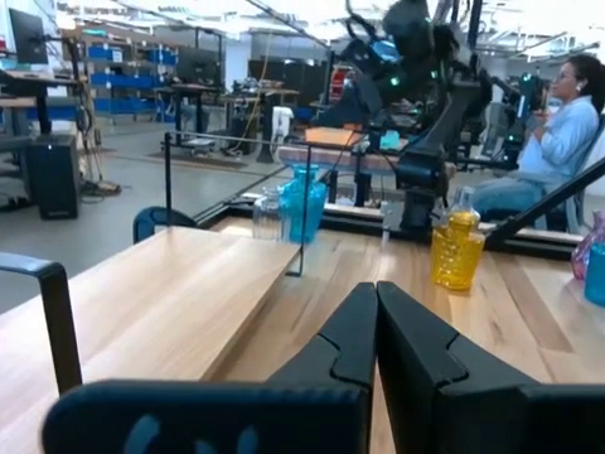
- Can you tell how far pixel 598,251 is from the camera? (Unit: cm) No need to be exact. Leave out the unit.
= 53
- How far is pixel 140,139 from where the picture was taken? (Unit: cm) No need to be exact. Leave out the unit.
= 517
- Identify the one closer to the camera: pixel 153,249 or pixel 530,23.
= pixel 153,249
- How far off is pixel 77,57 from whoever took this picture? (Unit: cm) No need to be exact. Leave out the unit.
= 425
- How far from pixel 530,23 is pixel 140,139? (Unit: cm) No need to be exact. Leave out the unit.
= 450
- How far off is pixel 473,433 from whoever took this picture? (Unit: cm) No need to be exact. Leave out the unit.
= 5
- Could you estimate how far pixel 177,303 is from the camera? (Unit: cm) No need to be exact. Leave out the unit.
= 41
